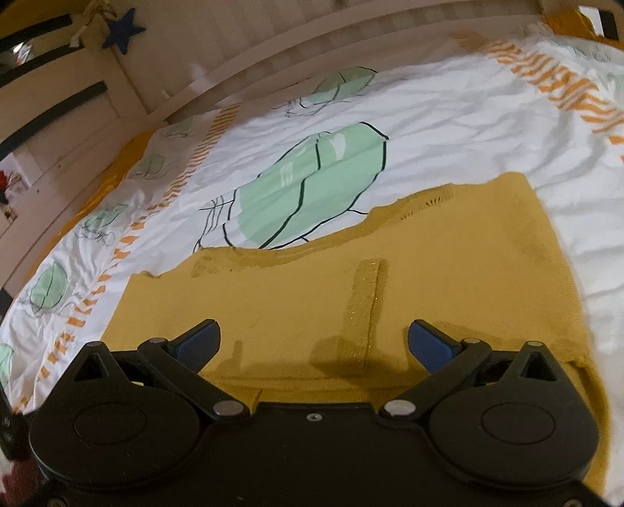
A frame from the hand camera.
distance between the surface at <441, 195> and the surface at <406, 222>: 38 millimeters
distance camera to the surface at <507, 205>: 155 millimeters
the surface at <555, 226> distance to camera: 143 millimeters
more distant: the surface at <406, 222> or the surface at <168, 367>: The surface at <406, 222>
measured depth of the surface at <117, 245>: 514 millimeters
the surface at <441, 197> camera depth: 202 millimeters
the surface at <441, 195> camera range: 202 millimeters
